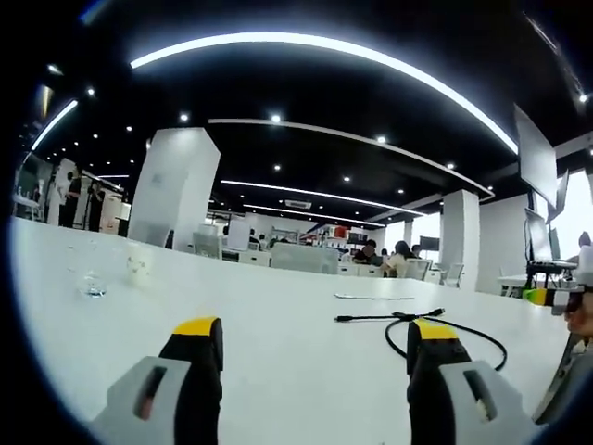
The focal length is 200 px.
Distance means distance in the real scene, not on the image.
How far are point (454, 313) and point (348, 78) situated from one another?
2.536 m

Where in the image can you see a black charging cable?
(400, 316)

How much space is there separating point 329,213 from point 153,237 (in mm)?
4869

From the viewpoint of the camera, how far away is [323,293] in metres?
0.606

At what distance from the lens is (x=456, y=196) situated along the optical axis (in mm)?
3627

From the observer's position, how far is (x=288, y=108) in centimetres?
253.9

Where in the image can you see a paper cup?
(139, 269)

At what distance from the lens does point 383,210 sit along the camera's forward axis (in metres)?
5.813

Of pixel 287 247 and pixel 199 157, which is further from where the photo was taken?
pixel 199 157

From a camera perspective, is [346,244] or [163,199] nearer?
[163,199]

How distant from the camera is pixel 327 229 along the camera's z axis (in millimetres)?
5658

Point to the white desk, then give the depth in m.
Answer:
(278, 334), 0.265 m

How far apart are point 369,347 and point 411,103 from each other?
2875 mm

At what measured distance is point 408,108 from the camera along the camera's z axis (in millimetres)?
2148

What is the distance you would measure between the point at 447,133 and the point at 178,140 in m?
4.352

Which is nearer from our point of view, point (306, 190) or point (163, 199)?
point (163, 199)

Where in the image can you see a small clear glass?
(92, 284)

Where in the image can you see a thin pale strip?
[372,298]

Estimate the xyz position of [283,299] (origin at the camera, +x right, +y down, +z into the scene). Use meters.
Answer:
(-0.074, 0.185, 0.473)

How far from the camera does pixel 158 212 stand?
2219 millimetres

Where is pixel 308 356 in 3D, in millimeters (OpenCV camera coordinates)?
(-5, 161, 207)

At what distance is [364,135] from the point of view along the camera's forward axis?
9.881 ft
